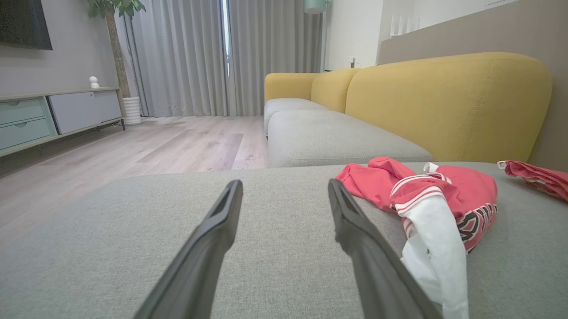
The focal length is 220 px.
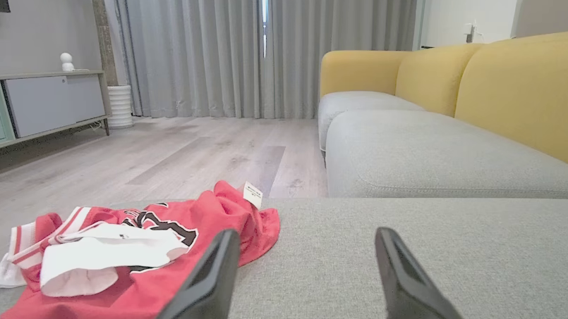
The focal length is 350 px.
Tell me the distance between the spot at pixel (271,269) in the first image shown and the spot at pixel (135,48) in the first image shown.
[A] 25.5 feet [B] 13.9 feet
B

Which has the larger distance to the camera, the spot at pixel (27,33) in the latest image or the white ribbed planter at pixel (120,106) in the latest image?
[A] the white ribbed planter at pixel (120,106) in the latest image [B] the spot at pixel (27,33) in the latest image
A

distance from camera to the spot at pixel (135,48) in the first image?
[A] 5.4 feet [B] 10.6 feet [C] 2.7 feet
B

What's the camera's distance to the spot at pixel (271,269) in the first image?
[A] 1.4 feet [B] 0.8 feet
B

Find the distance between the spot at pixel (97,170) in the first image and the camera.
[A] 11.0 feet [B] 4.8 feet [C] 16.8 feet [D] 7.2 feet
B

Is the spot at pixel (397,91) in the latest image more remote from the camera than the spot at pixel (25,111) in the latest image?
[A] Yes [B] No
A

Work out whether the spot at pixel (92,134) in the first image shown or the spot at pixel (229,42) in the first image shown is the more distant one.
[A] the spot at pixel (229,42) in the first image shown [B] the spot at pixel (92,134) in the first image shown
A

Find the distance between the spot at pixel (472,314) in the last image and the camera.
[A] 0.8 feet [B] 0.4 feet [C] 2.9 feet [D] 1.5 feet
A

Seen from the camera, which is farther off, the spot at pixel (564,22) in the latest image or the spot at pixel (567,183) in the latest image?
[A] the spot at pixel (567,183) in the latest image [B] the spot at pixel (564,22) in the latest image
B

